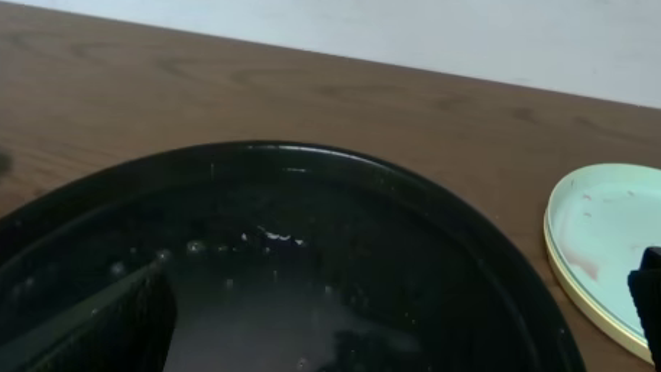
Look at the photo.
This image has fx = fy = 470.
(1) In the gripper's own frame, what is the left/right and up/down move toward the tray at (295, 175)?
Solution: The sideways and vertical offset from the gripper's axis to the tray at (295, 175) is 3.1 inches left and 4.9 inches down.
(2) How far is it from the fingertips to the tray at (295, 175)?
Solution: The tray at (295, 175) lies roughly 11.7 inches from the fingertips.
